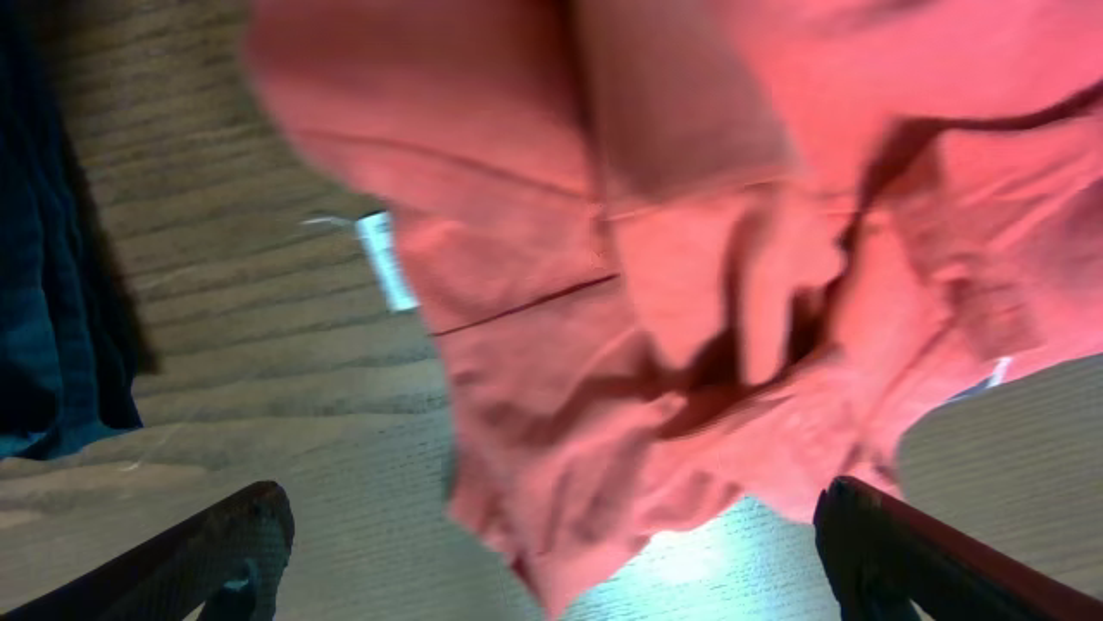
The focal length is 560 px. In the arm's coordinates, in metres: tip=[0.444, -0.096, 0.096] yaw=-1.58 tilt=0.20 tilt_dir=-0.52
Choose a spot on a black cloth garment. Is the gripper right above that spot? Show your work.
Black cloth garment: at (66, 345)
Going straight down, the gripper lands at: (526, 341)
Error right in the picture ≈ -0.130 m
Error up in the picture ≈ 0.005 m
Picture right, in the arm's axes = (cos(yaw), sin(yaw)) = (cos(-1.58), sin(-1.58)) = (-0.009, -1.000)
Picture up, in the arm's axes = (-sin(yaw), cos(yaw)) = (1.000, -0.009)
Move = error right * picture right + error up * picture up = -0.130 * (-0.009, -1.000) + 0.005 * (1.000, -0.009) = (0.006, 0.130) m
New position = tip + move = (0.444, -0.096) + (0.006, 0.130) = (0.450, 0.034) m
Distance to move = sqrt(0.006^2 + 0.130^2) = 0.130 m
Lined up (within 0.02 m)? 0.130 >= 0.02, so no
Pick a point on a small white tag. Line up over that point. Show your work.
Small white tag: at (373, 225)
Going straight down, the gripper lands at: (526, 341)
Error right in the picture ≈ -0.048 m
Error up in the picture ≈ 0.035 m
Picture right, in the arm's axes = (cos(yaw), sin(yaw)) = (cos(-1.58), sin(-1.58)) = (-0.009, -1.000)
Picture up, in the arm's axes = (-sin(yaw), cos(yaw)) = (1.000, -0.009)
Move = error right * picture right + error up * picture up = -0.048 * (-0.009, -1.000) + 0.035 * (1.000, -0.009) = (0.035, 0.048) m
New position = tip + move = (0.444, -0.096) + (0.035, 0.048) = (0.479, -0.048) m
Distance to move = sqrt(0.035^2 + 0.048^2) = 0.059 m
Already lined up (within 0.02 m)? 0.059 >= 0.02, so no
